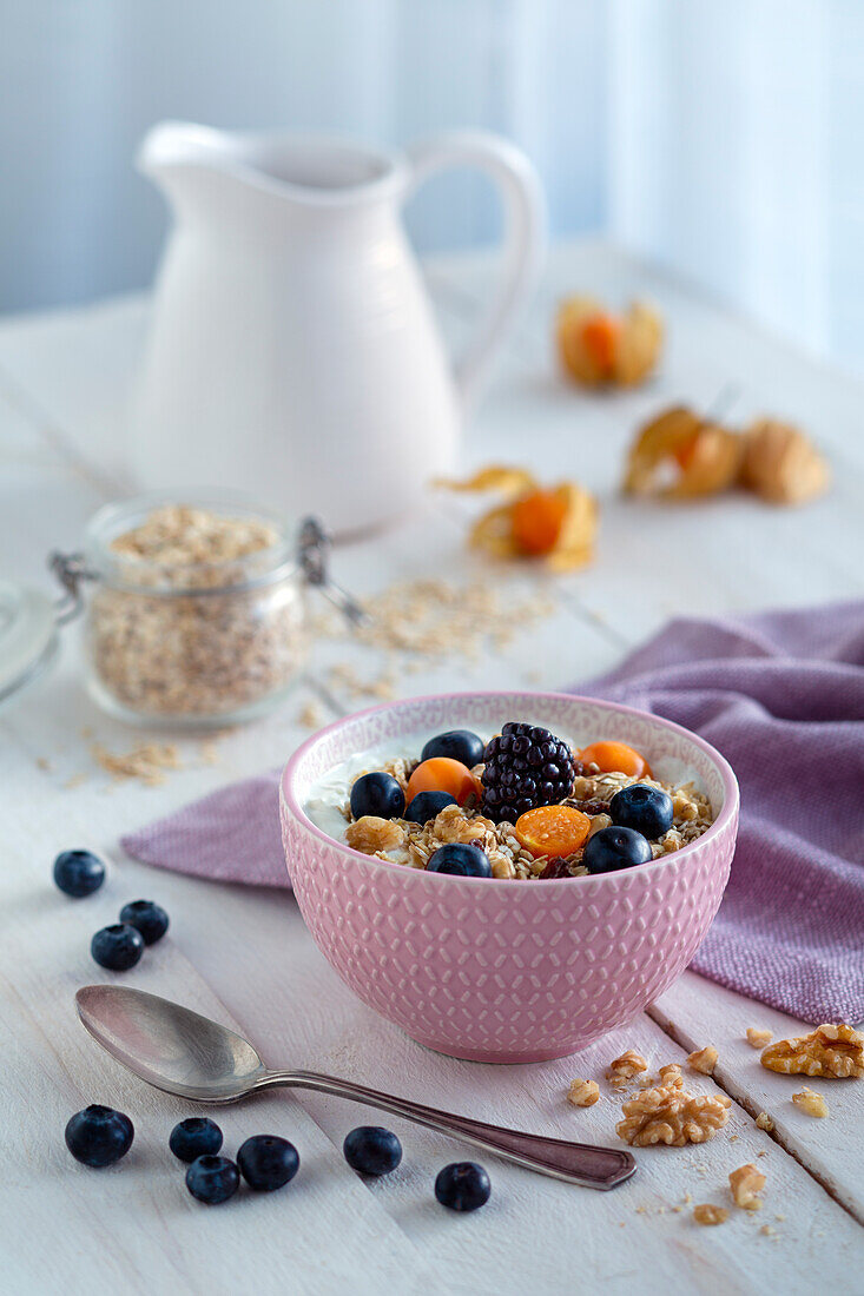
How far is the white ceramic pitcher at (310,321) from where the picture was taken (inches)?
The depth is 34.5 in.
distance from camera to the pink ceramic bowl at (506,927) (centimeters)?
It's about 55.1 cm away.
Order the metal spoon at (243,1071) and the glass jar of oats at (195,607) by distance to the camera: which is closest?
The metal spoon is closest.
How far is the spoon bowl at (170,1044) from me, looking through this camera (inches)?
Approximately 23.5 in.
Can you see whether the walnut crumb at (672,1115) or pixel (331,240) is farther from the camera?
Looks like pixel (331,240).
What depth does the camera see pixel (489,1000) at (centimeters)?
It's 56.4 cm away.
